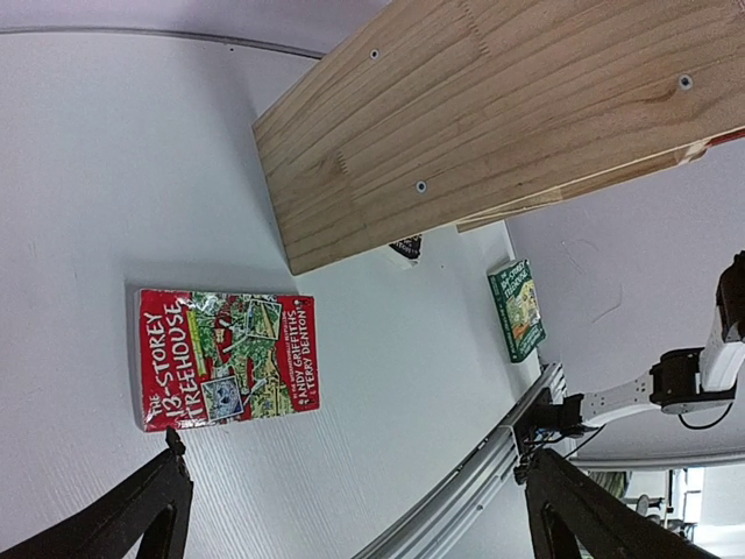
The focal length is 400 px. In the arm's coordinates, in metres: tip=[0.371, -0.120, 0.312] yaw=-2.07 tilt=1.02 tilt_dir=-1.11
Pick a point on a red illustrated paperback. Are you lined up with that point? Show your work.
Red illustrated paperback: pixel (226, 358)
Spot straight below the gripper: (131, 410)
Error right in the picture ≈ 0.086 m
Error up in the picture ≈ 0.059 m
Picture right, in the arm's axes = (cos(yaw), sin(yaw)) = (cos(-2.07), sin(-2.07)) = (-0.479, -0.878)
Picture up, in the arm's axes = (-sin(yaw), cos(yaw)) = (0.878, -0.479)
Move = error right × picture right + error up × picture up = 0.086 × (-0.479, -0.878) + 0.059 × (0.878, -0.479) = (0.011, -0.104) m
Target = tip + move = (0.371, -0.120) + (0.011, -0.104) = (0.382, -0.224) m
Length of the move = √(0.011² + (-0.104)²) = 0.105 m
Lined up (within 0.02 m)? 0.105 ≥ 0.02, so no
